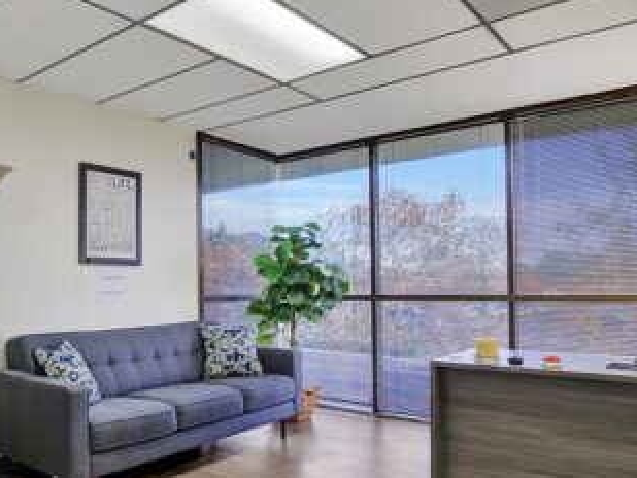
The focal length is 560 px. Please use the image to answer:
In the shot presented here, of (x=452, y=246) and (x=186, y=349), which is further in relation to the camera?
(x=452, y=246)

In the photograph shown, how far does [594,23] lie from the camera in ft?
11.0

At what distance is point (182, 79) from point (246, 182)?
6.51 feet

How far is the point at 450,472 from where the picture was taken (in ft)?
10.4

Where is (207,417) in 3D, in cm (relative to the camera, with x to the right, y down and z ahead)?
(-72, 115, 348)

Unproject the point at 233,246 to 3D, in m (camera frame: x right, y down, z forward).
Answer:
(-0.82, 0.07, 5.30)

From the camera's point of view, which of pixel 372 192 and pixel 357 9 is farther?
pixel 372 192

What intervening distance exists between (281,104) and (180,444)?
8.31 feet

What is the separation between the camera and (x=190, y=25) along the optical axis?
2.91 meters

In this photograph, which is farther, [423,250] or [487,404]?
[423,250]

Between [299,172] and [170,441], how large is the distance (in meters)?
3.33

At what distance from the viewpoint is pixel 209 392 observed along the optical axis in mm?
3635

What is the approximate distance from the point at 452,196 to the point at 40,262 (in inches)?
133

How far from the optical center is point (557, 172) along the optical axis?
4.71 metres

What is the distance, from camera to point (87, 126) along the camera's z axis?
155 inches

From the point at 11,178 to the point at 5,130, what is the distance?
31 centimetres

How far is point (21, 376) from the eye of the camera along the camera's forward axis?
9.79ft

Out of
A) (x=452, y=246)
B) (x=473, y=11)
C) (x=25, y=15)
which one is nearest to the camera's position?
(x=25, y=15)

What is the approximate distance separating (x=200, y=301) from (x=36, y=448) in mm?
2174

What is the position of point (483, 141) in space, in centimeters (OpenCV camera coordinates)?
(127, -77, 499)

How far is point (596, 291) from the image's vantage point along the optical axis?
4505 mm

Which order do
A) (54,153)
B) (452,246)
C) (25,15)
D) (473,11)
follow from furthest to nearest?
(452,246)
(54,153)
(473,11)
(25,15)

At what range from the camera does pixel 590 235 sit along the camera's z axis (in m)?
4.56
